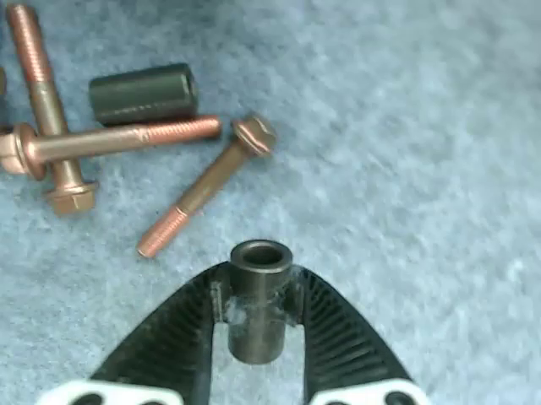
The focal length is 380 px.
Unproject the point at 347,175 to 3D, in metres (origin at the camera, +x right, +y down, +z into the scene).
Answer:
(0.028, -0.011, 0.158)

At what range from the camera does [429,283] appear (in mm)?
173

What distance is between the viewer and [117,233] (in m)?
0.163

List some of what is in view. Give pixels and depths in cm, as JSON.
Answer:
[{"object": "copper bolt", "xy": [206, 182], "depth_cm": 14.9}, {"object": "black sleeve", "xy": [258, 256], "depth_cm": 12.2}]

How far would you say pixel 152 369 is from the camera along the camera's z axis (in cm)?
8.0

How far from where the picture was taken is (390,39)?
0.468 feet

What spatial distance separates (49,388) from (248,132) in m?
0.160

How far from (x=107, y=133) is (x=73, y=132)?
12 millimetres

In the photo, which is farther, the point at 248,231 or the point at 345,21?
the point at 248,231

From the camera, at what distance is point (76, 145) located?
0.136 metres

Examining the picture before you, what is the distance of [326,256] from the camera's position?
16.8cm

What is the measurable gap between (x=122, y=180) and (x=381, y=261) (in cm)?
11.6

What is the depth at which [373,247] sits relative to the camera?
0.167 meters

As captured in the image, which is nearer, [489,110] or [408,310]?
[489,110]

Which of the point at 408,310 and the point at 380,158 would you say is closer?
the point at 380,158

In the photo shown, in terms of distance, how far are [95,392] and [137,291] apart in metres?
0.104

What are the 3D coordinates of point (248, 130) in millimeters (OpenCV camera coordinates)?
(-12, -26, 138)

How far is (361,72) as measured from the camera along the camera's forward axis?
14.6cm
